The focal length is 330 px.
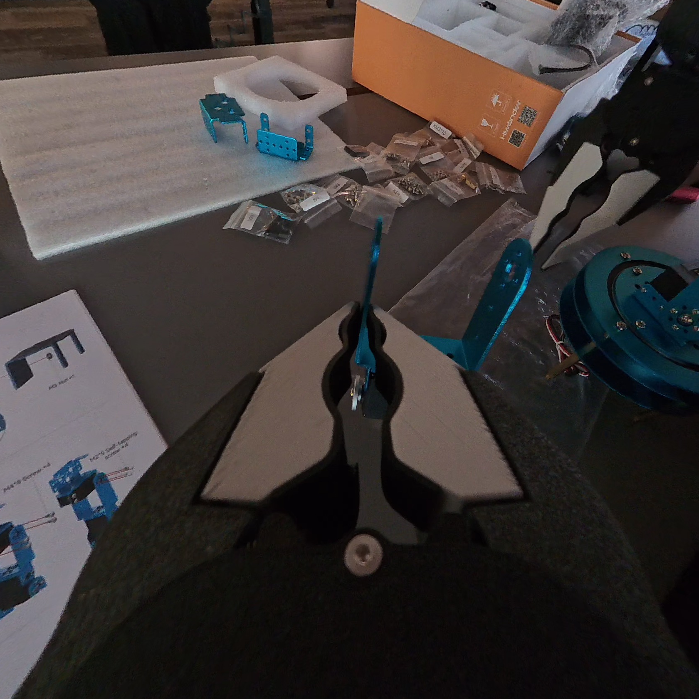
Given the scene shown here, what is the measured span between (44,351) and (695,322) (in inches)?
15.76

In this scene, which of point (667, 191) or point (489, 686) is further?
point (667, 191)

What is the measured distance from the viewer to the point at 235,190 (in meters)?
0.327

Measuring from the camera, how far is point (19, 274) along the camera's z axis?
0.865 ft

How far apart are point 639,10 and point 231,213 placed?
629 millimetres

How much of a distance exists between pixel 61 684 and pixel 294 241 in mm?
297

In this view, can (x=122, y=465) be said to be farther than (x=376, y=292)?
No

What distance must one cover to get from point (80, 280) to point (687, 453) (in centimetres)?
47.6

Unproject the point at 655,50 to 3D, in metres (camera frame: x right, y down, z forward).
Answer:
(0.990, -0.971, 0.986)

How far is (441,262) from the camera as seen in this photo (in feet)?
1.015

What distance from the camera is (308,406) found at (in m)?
0.085

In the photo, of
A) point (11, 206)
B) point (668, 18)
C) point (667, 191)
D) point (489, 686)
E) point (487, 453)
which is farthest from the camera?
point (11, 206)

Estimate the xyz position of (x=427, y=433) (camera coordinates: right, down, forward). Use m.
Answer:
(0.018, 0.019, 0.076)

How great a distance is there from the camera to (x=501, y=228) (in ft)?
1.113

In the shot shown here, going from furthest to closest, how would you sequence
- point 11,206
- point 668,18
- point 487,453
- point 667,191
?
point 11,206
point 667,191
point 668,18
point 487,453

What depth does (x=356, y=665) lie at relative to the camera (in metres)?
0.043

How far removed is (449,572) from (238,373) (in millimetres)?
212

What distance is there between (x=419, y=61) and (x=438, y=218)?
22.7cm

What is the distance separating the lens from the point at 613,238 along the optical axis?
35.4 centimetres

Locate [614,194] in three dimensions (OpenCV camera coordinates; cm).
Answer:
(22.0, -12.9, 25.9)

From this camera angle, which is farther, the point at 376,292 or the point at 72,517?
the point at 376,292

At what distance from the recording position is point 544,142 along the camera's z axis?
40.3cm

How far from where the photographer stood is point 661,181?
0.242 metres
